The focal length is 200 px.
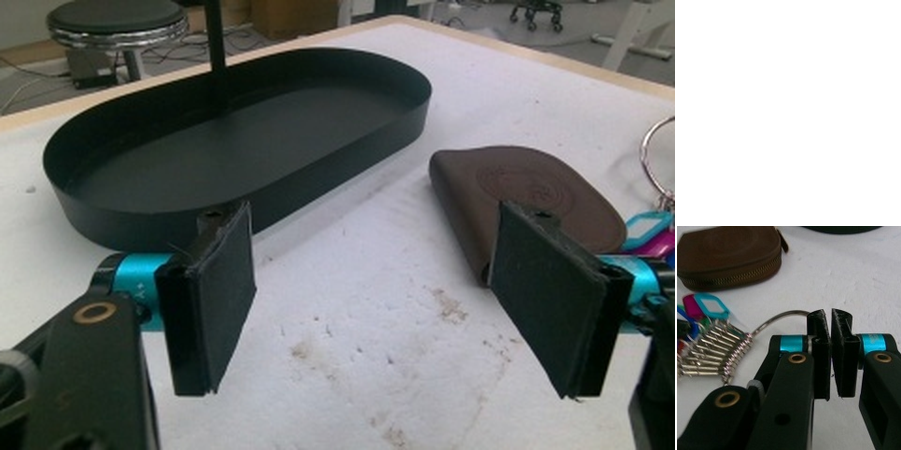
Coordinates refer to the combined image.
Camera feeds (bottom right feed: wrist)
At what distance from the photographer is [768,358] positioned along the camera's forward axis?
3.48 inches

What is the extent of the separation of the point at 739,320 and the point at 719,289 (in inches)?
1.85

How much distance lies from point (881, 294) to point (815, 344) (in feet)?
0.417

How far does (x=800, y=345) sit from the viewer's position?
0.091m

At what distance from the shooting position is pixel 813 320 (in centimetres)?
10.8

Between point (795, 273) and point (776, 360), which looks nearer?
point (776, 360)

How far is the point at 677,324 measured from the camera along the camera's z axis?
6.99 inches

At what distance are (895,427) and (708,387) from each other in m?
0.135

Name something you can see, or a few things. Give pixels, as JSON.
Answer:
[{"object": "metal key ring", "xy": [782, 315]}]

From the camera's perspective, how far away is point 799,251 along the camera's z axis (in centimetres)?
23.4

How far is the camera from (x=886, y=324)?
0.530ft

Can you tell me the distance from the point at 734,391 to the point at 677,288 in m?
0.200

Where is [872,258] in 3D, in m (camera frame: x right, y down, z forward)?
(0.091, -0.087, 0.211)

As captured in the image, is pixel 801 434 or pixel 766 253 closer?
pixel 801 434

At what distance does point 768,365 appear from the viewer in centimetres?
8.5

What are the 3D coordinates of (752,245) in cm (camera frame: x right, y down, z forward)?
(-3.6, -9.2, 20.6)

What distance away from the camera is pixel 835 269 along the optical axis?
0.209 meters

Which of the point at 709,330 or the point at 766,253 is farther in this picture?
the point at 766,253
